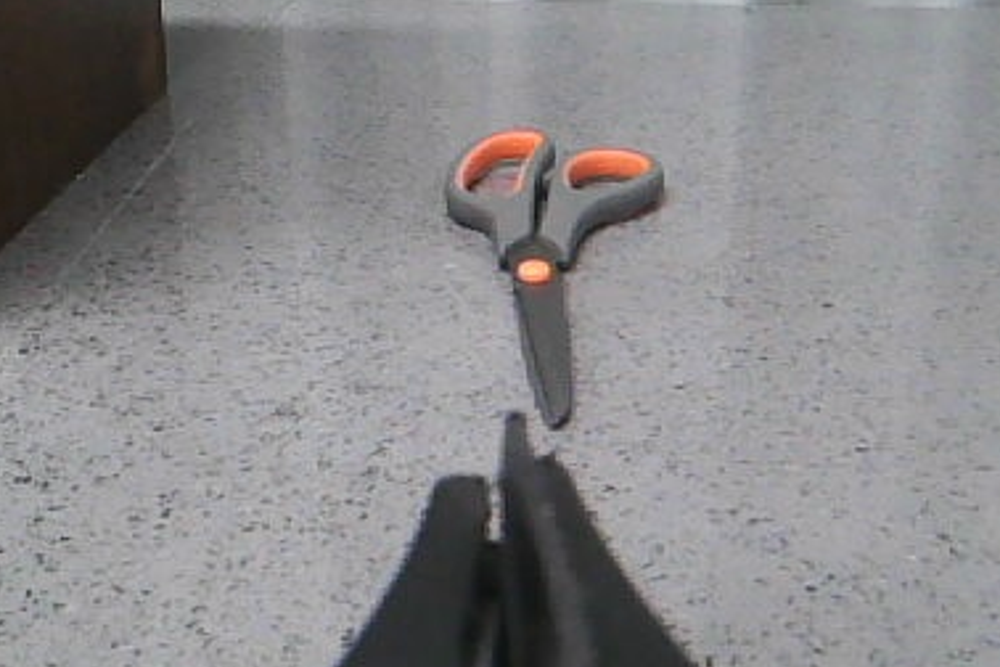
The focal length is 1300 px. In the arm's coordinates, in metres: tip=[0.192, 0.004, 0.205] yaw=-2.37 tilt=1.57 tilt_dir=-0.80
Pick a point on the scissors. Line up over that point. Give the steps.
Scissors: at (548, 231)
Where the gripper would land: below the image
Error right in the image: about 0.013 m
Error up in the image: about 0.300 m
Image right, in the arm's axes = (cos(yaw), sin(yaw)) = (cos(-2.37), sin(-2.37)) = (-0.717, -0.697)
Image up, in the arm's axes = (-sin(yaw), cos(yaw)) = (0.697, -0.717)
Move = error right * image right + error up * image up = 0.013 * (-0.717, -0.697) + 0.300 * (0.697, -0.717) = (0.200, -0.224) m
Goal = tip + move = (0.192, 0.004) + (0.200, -0.224) = (0.392, -0.220) m
Distance to move = sqrt(0.200^2 + (-0.224)^2) = 0.300 m
Lined up already (within 0.02 m)? 0.300 >= 0.02, so no
